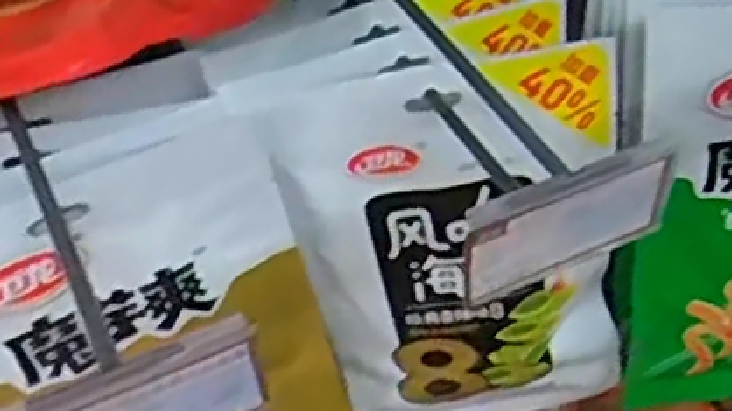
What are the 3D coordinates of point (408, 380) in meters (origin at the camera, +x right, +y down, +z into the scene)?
(0.024, 0.098, 0.578)

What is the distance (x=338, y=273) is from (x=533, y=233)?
190 millimetres

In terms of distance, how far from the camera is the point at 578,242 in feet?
1.169

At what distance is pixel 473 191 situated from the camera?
47.4cm

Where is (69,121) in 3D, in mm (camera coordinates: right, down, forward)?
(-126, -36, 465)

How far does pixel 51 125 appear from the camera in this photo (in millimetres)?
464

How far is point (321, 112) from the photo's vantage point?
0.456 meters

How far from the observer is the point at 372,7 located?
0.477m

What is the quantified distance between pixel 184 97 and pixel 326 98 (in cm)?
6.2

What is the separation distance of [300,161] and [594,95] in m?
0.133

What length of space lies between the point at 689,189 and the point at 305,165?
0.183 metres

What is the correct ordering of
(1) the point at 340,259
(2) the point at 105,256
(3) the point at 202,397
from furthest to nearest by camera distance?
(1) the point at 340,259
(2) the point at 105,256
(3) the point at 202,397

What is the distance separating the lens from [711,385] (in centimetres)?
59.3

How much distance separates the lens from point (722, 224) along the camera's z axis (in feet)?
1.655

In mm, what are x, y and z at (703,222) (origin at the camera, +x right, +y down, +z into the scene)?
(168, 8, 504)

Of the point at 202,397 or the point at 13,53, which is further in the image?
the point at 13,53

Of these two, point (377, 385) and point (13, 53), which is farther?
point (377, 385)

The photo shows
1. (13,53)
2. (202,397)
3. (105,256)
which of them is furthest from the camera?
(105,256)

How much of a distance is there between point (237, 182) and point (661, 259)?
218 millimetres

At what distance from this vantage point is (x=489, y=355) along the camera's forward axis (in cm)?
55.9

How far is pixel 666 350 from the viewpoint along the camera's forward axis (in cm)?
56.8

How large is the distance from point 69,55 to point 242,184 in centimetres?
10.8

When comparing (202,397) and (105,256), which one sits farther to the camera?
(105,256)
